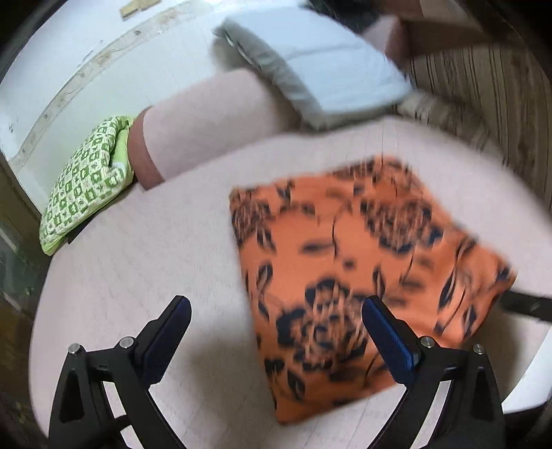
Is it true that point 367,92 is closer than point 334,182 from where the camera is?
No

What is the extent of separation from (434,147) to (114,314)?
2.195 ft

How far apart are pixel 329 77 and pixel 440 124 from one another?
0.30 m

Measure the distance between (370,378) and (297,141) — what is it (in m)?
0.46

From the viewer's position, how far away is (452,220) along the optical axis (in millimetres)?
162

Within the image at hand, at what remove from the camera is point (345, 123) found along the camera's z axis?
1.507ft

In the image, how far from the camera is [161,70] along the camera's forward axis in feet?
1.73

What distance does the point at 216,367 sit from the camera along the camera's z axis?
0.581 feet

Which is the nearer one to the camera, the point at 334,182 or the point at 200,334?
the point at 200,334

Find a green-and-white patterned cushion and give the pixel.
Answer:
(86, 182)

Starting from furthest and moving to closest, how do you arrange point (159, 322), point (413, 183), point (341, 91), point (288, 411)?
point (341, 91), point (413, 183), point (288, 411), point (159, 322)

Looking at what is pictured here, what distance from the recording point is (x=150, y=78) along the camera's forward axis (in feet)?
1.75

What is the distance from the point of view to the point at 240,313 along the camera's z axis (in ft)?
0.70

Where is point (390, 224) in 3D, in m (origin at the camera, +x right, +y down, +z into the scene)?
(0.113, -0.011, 0.186)

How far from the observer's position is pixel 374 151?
13.70 inches

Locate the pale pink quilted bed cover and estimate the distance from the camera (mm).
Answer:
(145, 262), 310 mm

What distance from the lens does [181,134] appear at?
0.48 meters

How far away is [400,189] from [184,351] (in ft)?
1.01

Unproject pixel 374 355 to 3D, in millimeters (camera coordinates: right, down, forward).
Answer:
(69, 83, 118)
